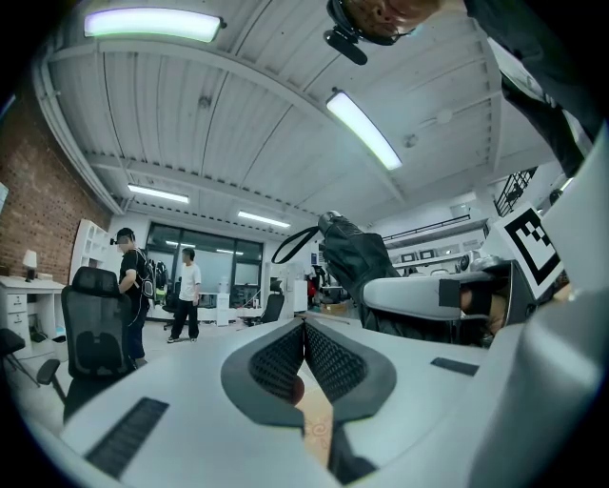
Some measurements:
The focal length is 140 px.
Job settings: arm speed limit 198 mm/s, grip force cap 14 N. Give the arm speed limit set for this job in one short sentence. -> The arm speed limit is 198 mm/s.
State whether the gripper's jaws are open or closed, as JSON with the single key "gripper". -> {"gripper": "closed"}
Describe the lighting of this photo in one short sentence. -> The room is brightly lit by long ceiling lights.
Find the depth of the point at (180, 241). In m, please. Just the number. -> 3.3
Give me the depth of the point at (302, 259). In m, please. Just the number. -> 5.5
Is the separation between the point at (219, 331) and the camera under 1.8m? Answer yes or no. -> no
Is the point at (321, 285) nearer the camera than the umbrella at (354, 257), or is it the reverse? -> umbrella at (354, 257)
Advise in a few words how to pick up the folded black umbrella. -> Grip it firmly around its handle.
